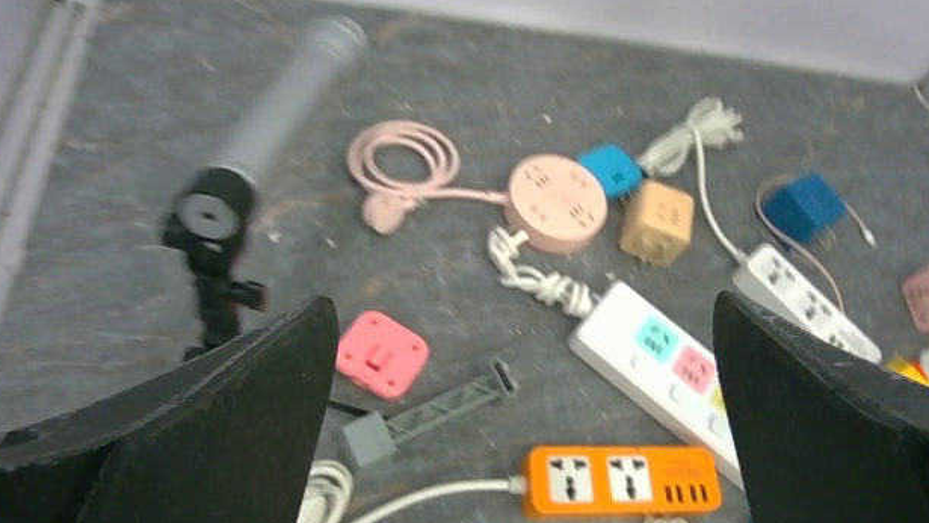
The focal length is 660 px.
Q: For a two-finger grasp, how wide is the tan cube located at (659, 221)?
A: 7 cm
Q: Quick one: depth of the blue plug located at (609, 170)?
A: 70 cm
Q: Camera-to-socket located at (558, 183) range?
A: 65 cm
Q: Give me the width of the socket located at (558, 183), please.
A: 11 cm
